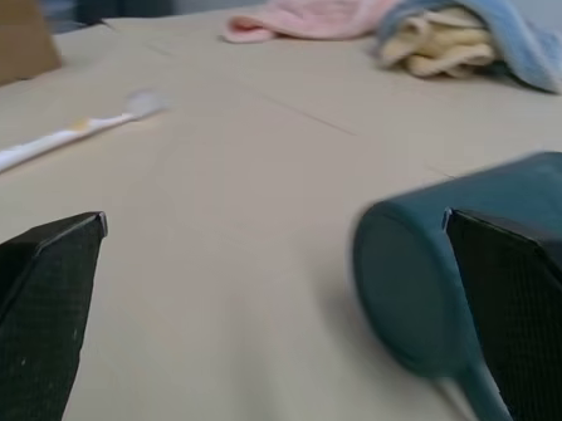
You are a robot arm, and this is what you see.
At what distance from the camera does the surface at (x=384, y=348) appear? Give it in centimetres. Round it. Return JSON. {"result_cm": 22}
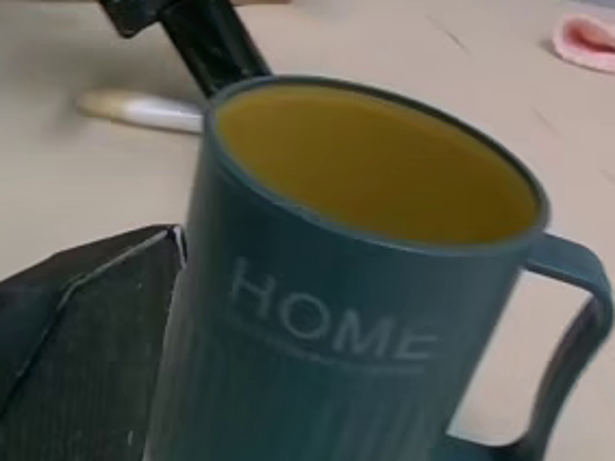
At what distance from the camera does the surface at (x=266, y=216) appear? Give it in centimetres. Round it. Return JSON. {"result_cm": 16}
